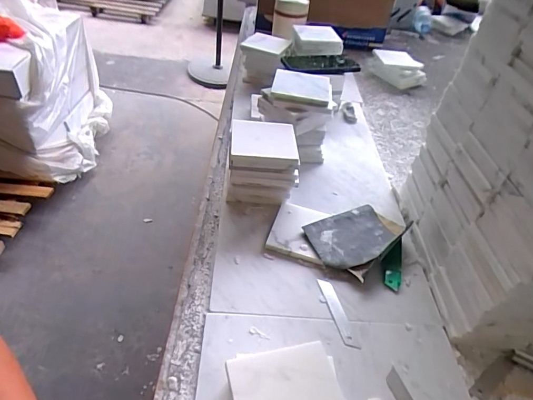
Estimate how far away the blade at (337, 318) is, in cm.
50.9
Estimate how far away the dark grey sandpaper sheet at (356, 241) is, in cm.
59.9
